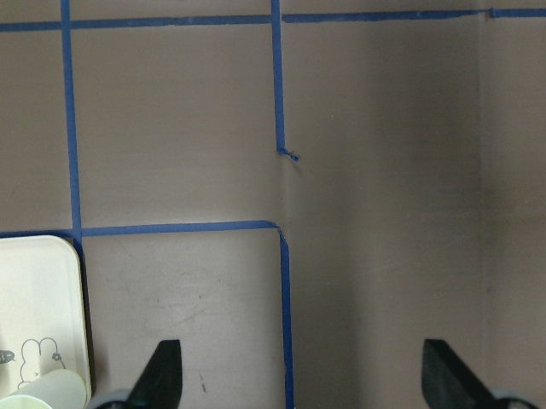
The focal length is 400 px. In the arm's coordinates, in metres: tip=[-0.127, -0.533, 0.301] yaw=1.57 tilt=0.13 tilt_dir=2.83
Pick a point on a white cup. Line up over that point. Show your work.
White cup: pixel (60, 389)
Where the gripper would land: (278, 256)
Gap right in the picture ≈ -0.234 m
Gap up in the picture ≈ -0.130 m
Picture right, in the arm's axes = (cos(yaw), sin(yaw)) = (cos(1.57), sin(1.57)) = (0.001, 1.000)
Picture up, in the arm's axes = (-sin(yaw), cos(yaw)) = (-1.000, 0.001)
Move = gap right × picture right + gap up × picture up = -0.234 × (0.001, 1.000) + (-0.130) × (-1.000, 0.001) = (0.130, -0.234) m
Goal = tip + move = (-0.127, -0.533) + (0.130, -0.234) = (0.003, -0.767) m
Length of the move = √(0.130² + (-0.234)²) = 0.268 m
Lined up already (within 0.02 m)? 0.268 ≥ 0.02, so no
